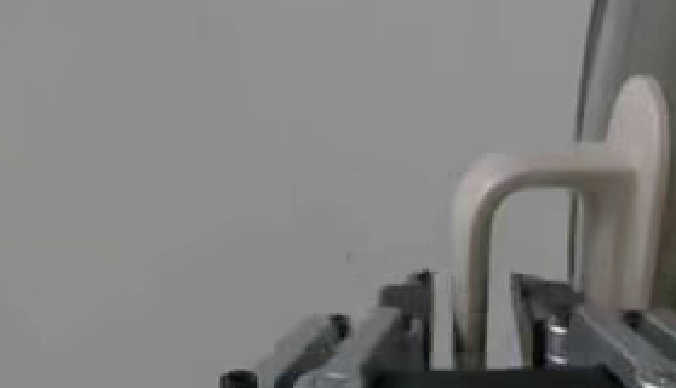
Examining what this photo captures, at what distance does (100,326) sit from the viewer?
0.52 metres

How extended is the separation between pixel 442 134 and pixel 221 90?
0.445 feet

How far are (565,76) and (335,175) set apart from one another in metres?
0.15

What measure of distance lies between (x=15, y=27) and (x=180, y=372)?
23.0 cm

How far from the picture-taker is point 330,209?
0.50 m

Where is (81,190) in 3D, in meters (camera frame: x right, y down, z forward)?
(-0.153, -0.004, 0.503)

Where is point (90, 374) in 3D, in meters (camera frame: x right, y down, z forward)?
(-0.150, 0.109, 0.528)

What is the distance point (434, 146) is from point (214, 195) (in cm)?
13.7

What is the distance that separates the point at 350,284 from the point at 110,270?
0.480ft

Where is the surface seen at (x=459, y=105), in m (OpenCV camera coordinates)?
(0.075, -0.054, 0.482)

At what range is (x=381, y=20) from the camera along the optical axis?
47.4 centimetres

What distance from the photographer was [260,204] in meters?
0.50

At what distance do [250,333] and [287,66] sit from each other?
0.17 m

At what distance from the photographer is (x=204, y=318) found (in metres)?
0.52

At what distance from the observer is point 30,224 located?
0.51 m

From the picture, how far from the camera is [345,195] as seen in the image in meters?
0.50

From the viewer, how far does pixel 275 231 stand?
0.50 metres

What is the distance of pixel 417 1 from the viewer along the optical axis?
0.47 metres
